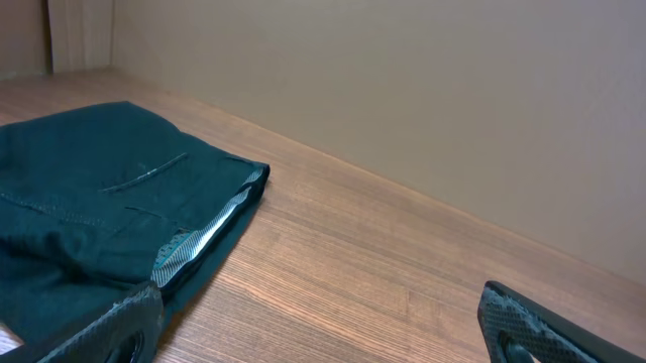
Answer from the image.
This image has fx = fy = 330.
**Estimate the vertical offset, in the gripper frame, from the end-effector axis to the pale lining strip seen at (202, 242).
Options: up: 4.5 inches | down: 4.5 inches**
down: 4.5 inches

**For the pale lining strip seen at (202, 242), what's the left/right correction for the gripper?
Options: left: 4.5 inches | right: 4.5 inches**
left: 4.5 inches

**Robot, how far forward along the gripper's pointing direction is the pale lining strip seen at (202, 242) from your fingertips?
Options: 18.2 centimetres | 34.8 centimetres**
18.2 centimetres

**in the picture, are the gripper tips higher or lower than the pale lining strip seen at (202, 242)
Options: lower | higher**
lower

